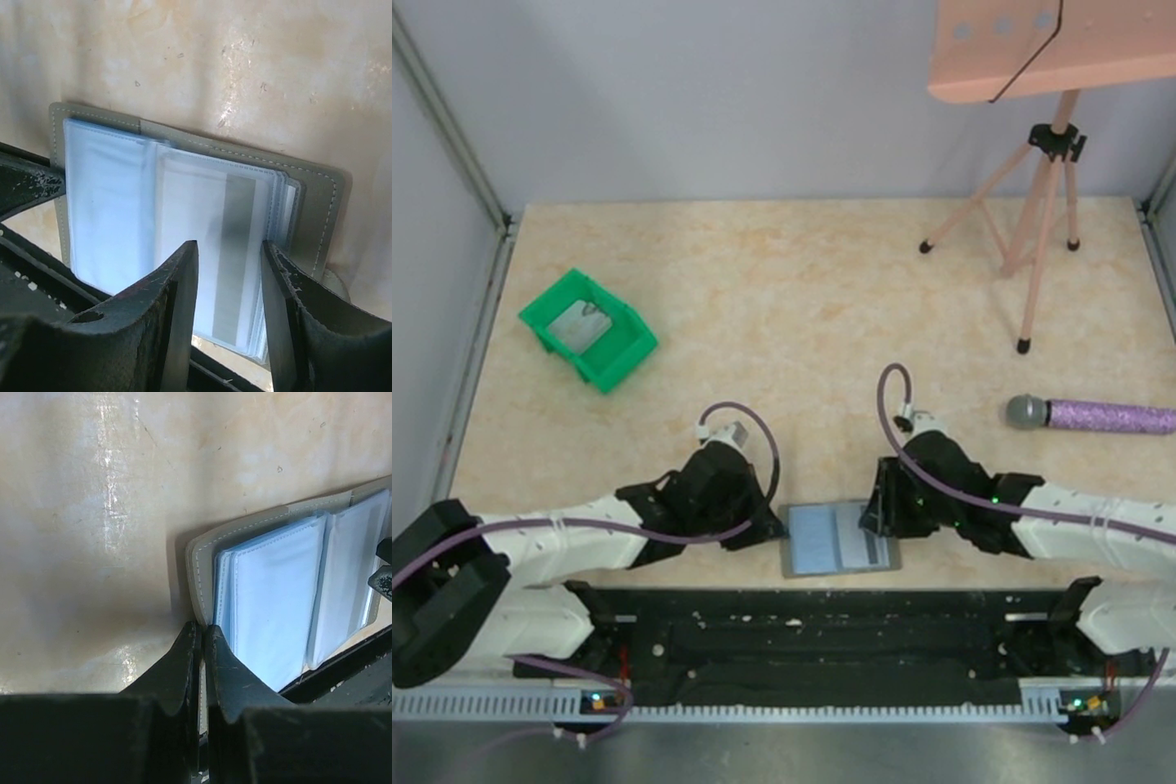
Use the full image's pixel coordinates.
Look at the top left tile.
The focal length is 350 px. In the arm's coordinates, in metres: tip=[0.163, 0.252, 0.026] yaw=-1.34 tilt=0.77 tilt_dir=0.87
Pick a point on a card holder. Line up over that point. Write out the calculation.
Card holder: pixel (162, 204)
Going straight down, the gripper lands at: (239, 240)
Gap right in the picture ≈ -0.042 m
Gap up in the picture ≈ 0.011 m
Picture right, in the arm's axes = (cos(yaw), sin(yaw)) = (cos(-1.34), sin(-1.34)) = (0.229, -0.973)
Picture up, in the arm's axes = (-sin(yaw), cos(yaw)) = (0.973, 0.229)
Move = gap right · picture right + gap up · picture up = -0.042 · (0.229, -0.973) + 0.011 · (0.973, 0.229) = (0.001, 0.043) m
Goal = tip + move = (0.163, 0.252) + (0.001, 0.043) = (0.164, 0.295) m
Length of the move = √(0.001² + 0.043²) = 0.043 m
Lined up to begin with (within 0.02 m)? 0.043 ≥ 0.02, so no
